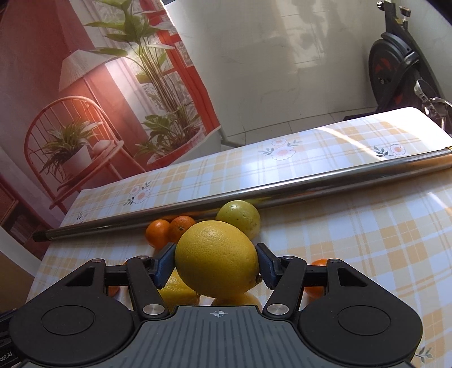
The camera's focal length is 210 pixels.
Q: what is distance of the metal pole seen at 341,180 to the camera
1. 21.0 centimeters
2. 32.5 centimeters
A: 1
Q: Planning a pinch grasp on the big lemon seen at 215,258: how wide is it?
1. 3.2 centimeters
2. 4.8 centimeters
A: 2
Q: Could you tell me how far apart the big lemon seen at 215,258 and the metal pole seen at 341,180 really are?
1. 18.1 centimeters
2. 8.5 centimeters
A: 1
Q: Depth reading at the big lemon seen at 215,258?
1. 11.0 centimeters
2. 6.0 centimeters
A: 1
